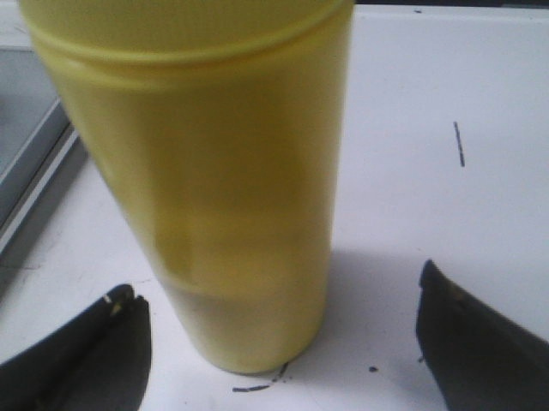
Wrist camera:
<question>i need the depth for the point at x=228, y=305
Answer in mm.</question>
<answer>127mm</answer>
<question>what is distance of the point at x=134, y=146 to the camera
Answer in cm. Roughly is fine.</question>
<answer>8cm</answer>
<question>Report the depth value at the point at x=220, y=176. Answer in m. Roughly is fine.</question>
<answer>0.08m</answer>
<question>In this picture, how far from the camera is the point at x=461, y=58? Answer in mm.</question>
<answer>305mm</answer>
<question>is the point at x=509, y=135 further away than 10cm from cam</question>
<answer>yes</answer>
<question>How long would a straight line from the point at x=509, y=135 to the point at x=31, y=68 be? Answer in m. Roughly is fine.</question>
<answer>0.29m</answer>
